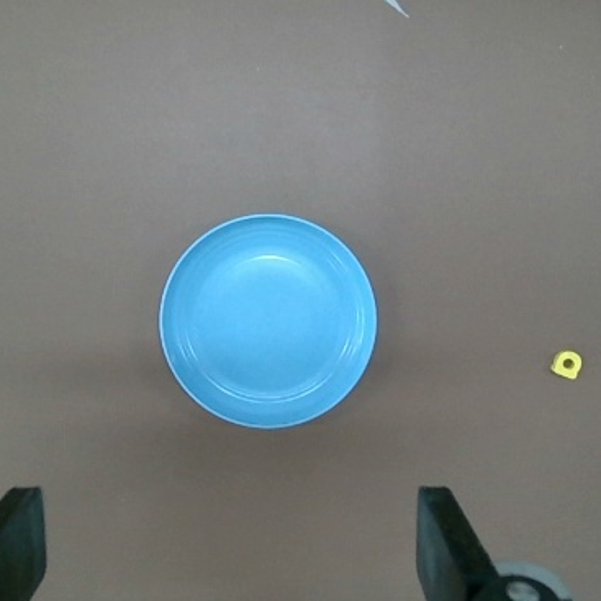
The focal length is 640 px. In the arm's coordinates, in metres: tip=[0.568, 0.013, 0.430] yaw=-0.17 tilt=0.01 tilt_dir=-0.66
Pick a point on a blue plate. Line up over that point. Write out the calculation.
Blue plate: at (269, 307)
Where the gripper would land: (257, 284)
Error right in the image ≈ 0.011 m
Error up in the image ≈ -0.021 m
Image right, in the arm's axes = (cos(yaw), sin(yaw)) = (cos(-0.17), sin(-0.17)) = (0.986, -0.169)
Image up, in the arm's axes = (-sin(yaw), cos(yaw)) = (0.169, 0.986)
Move = error right * image right + error up * image up = 0.011 * (0.986, -0.169) + (-0.021) * (0.169, 0.986) = (0.007, -0.023) m
New position = tip + move = (0.568, 0.013) + (0.007, -0.023) = (0.575, -0.010) m
Distance to move = sqrt(0.007^2 + (-0.023)^2) = 0.024 m
Already lined up (within 0.02 m)? 0.024 >= 0.02, so no
